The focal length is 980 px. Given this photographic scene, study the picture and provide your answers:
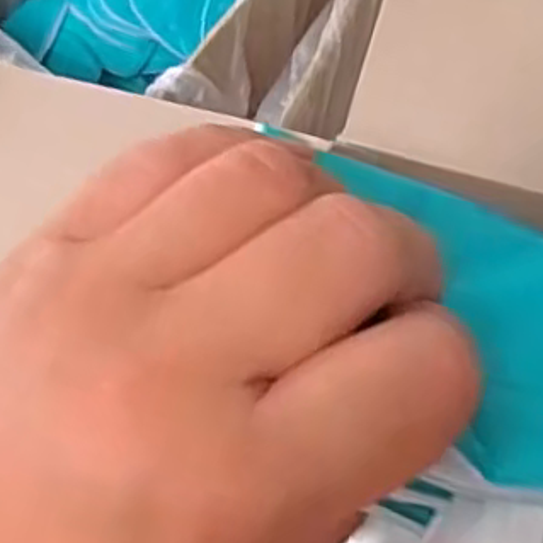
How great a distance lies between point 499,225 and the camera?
0.840 feet

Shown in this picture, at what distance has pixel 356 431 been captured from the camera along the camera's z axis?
15.8 cm

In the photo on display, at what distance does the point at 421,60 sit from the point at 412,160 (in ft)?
0.12

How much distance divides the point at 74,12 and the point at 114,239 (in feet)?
3.09

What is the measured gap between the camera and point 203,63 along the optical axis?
667mm

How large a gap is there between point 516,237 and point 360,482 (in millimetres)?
111

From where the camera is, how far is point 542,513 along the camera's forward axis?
180 mm

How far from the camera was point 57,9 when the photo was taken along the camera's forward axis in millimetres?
1065

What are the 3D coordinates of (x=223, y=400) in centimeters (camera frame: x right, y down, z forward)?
(-0.8, 2.0, 15.6)

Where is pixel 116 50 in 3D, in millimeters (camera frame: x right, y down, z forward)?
(-169, -242, 1053)

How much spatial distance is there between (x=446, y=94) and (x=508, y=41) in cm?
2.9

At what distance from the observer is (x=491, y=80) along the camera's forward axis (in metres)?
0.37

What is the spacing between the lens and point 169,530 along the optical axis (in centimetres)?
15.2

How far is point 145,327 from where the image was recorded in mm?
163

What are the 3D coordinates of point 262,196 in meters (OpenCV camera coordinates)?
(-0.002, -0.013, 0.175)

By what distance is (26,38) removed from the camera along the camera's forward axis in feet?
3.51
